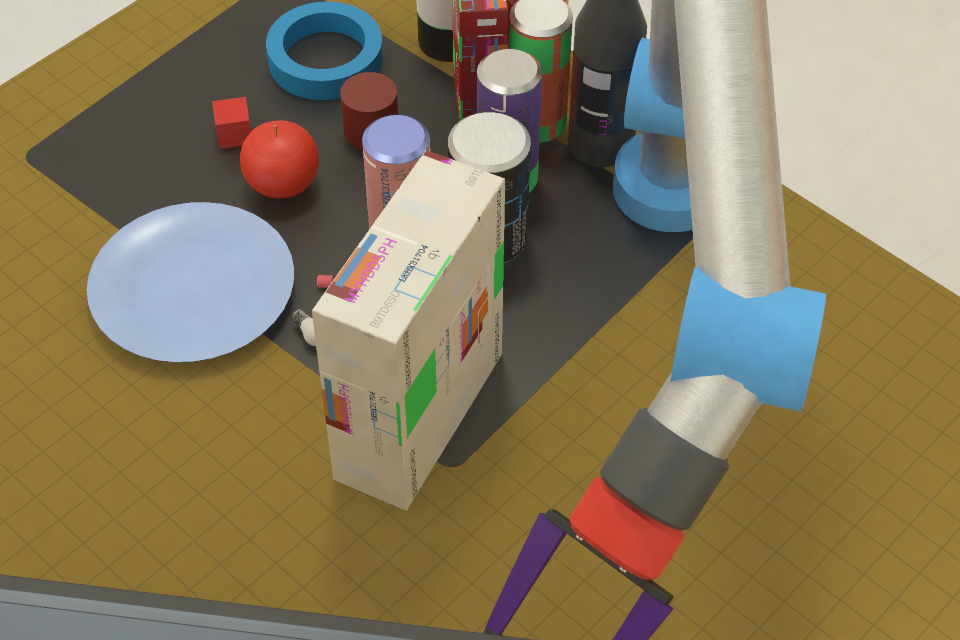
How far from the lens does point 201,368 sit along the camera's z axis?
4.357 ft

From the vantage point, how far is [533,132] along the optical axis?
4.534ft

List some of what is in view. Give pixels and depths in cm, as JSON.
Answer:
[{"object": "can", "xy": [551, 50], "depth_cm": 138.9}, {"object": "cylinder", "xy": [366, 103], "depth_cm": 144.4}]

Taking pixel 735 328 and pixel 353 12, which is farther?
pixel 353 12

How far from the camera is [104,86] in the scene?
152.5 centimetres

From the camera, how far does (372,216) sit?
53.27 inches

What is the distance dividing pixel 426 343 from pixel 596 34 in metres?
0.351

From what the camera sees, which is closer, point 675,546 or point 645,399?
point 675,546

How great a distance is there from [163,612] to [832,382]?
0.773 meters

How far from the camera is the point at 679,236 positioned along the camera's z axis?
4.637 feet

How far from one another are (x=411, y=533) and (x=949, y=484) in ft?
1.347

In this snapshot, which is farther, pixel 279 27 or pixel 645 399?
pixel 279 27

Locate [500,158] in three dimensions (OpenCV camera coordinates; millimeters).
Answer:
(16, -127, 1302)

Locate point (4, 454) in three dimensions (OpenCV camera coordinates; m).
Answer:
(-0.366, 0.104, 1.278)

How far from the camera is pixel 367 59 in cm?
151.2

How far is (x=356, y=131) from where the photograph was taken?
1460 millimetres

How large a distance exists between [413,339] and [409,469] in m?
0.140

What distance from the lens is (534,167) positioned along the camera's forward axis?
4.659ft
